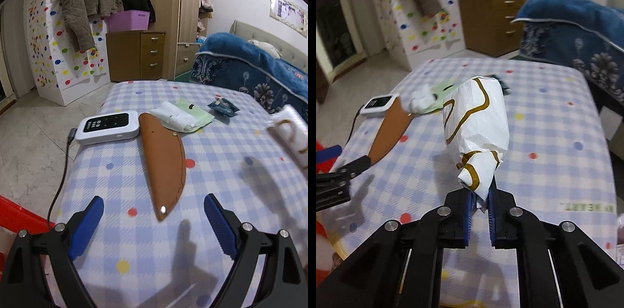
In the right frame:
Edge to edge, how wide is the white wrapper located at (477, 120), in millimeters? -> ~48 millimetres
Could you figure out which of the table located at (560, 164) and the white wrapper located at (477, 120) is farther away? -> the table
